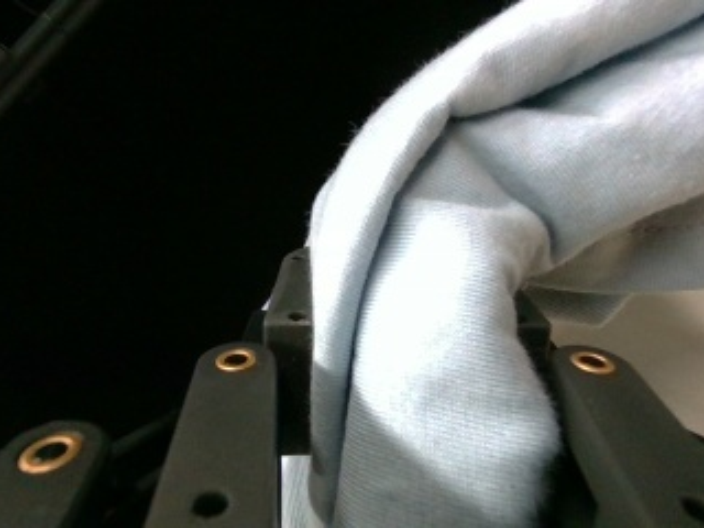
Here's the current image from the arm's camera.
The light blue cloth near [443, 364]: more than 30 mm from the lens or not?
Yes
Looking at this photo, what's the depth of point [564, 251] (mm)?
85
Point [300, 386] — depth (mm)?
81
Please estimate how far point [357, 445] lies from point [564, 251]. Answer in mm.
49
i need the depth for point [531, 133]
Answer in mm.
77
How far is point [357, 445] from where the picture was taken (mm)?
70
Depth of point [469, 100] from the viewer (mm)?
77
